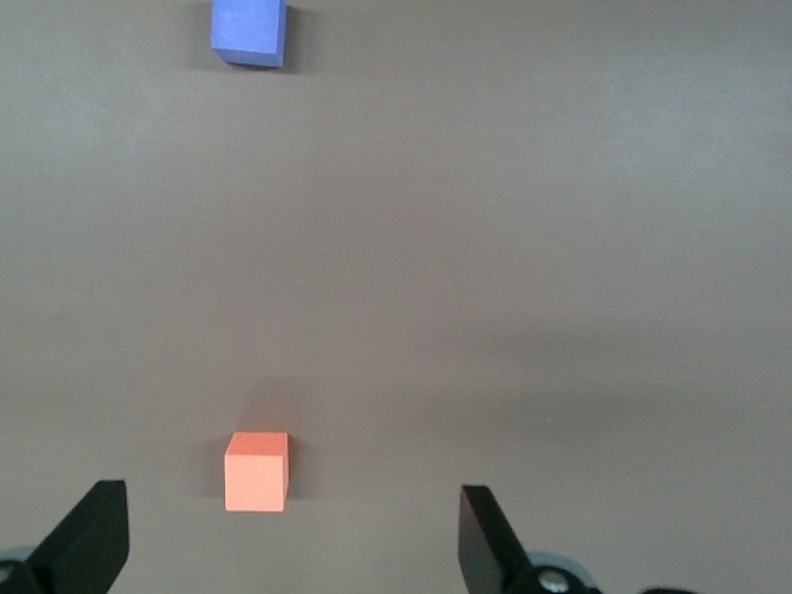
**Is the width of the orange block at (255, 456) small enough for fingers that open to 8.4 centimeters?**
Yes.

**Which way in the image, up or down, should the robot move the orange block at (255, 456) to put it at the blue block at (249, 9)?**
Up.

**The camera is staying still. Which way should the orange block at (255, 456) move so it's centred from side to side in the photo?**
Right.

